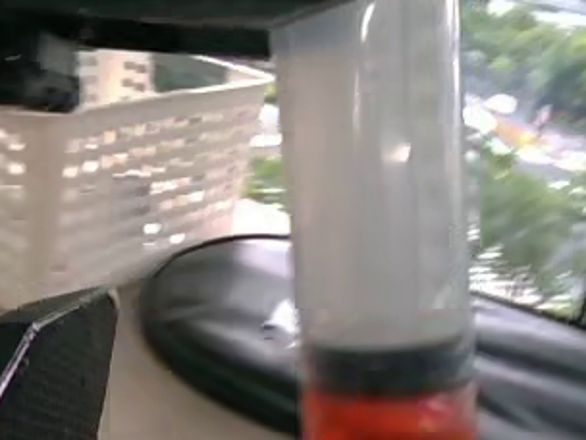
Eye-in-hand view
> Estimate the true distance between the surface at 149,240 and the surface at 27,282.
7.9 centimeters
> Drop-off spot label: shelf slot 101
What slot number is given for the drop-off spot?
The drop-off spot is shelf slot 101.
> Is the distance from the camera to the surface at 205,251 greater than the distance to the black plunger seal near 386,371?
Yes
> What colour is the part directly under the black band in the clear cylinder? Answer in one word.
Red
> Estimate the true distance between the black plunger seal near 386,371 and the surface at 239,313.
29.3 centimeters
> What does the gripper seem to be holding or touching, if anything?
Possibly the clear plastic tube
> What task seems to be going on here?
A clear, syringe-like tube seems to be being handled near a window, but the exact task isn't clear.
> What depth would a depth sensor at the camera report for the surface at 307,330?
15.8 centimeters
